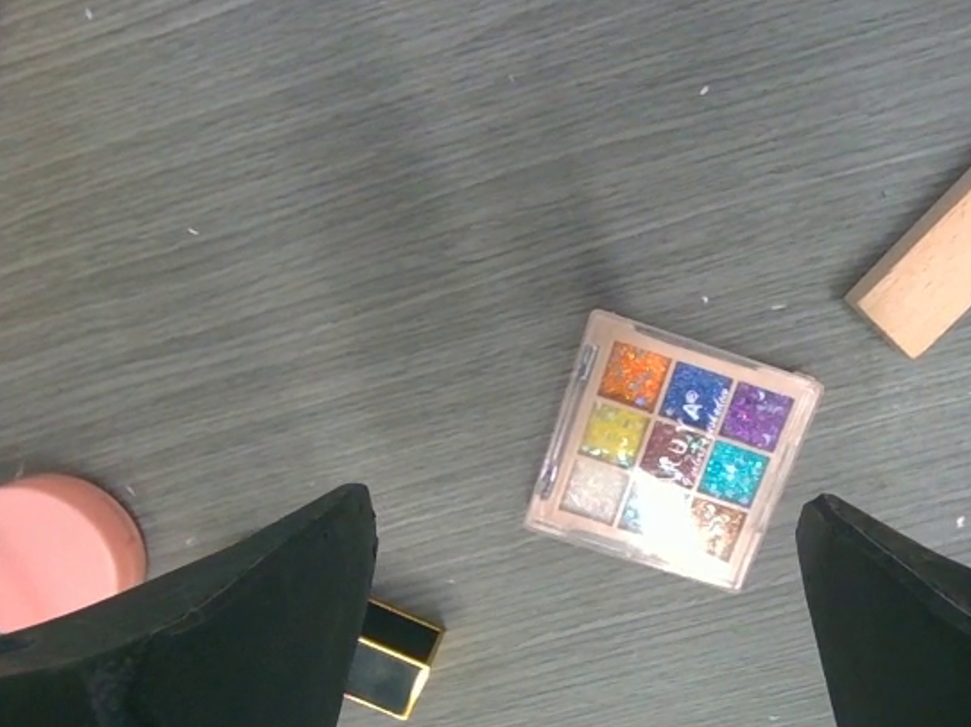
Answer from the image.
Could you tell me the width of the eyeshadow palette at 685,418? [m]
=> about 0.070 meters
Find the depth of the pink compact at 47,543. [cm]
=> about 23.9 centimeters
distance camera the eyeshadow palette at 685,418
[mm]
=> about 230 millimeters
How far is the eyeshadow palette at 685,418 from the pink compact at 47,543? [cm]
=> about 20.2 centimeters
